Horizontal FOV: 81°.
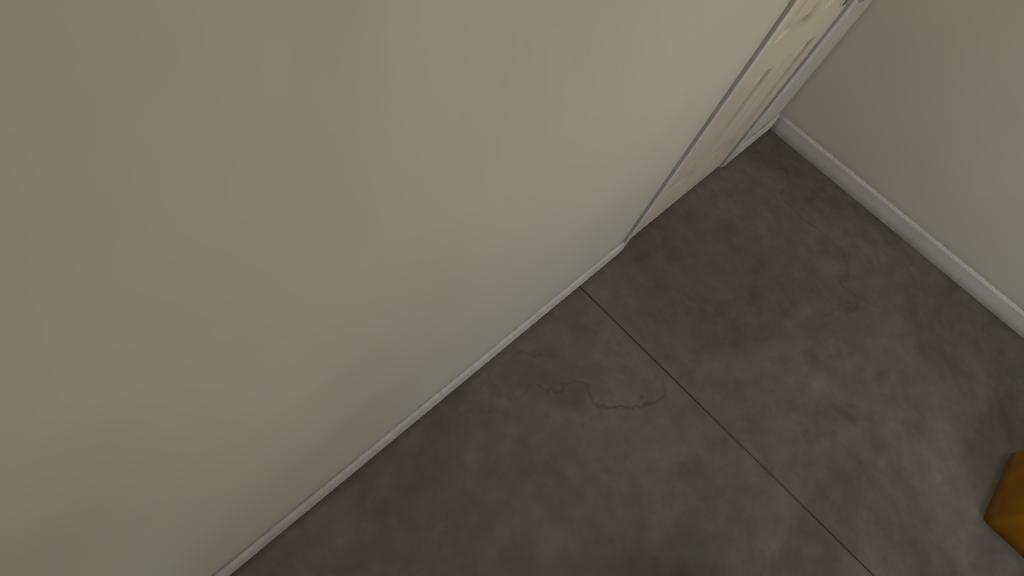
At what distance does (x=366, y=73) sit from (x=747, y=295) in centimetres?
235.9

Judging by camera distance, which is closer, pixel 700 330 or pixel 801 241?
pixel 700 330

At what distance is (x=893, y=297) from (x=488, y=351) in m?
1.997

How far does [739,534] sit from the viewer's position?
2079 millimetres

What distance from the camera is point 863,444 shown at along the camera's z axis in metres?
2.375

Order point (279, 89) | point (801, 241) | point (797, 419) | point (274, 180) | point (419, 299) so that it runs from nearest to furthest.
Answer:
point (279, 89) < point (274, 180) < point (419, 299) < point (797, 419) < point (801, 241)

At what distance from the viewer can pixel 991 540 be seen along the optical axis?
7.538 ft

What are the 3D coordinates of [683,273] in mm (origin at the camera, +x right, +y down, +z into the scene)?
(734, -62, 2588)

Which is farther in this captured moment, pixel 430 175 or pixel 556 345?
pixel 556 345

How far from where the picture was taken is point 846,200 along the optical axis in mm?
3070

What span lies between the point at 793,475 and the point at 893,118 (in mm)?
1718

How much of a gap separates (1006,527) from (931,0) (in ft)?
6.802

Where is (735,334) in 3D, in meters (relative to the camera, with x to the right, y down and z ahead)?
(0.921, 0.192, 2.493)

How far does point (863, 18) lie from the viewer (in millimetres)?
2643

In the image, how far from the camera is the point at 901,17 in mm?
2543

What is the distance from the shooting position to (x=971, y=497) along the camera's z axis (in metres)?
2.371

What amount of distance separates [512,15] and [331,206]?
0.968ft

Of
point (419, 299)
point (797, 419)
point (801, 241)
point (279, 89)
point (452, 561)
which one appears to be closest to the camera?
point (279, 89)

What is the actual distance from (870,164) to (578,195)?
7.317 feet

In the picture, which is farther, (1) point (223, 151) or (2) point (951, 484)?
(2) point (951, 484)

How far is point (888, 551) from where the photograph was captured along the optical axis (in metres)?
2.177

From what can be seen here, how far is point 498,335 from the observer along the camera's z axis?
2030mm

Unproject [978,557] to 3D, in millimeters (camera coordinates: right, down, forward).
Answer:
(1735, 1002, 2249)
